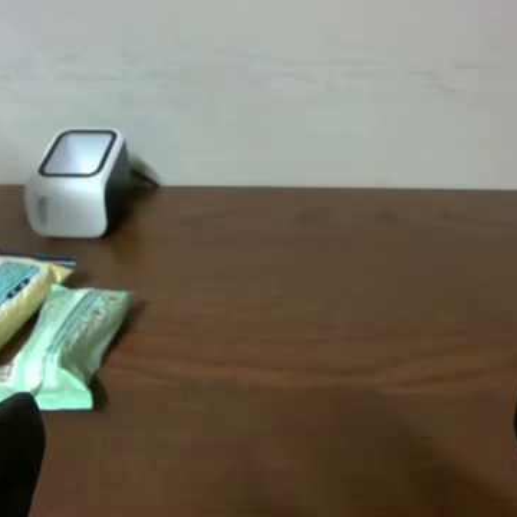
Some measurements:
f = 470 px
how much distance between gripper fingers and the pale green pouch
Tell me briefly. The distance separating the pale green pouch from the fingertips is 0.231 m.
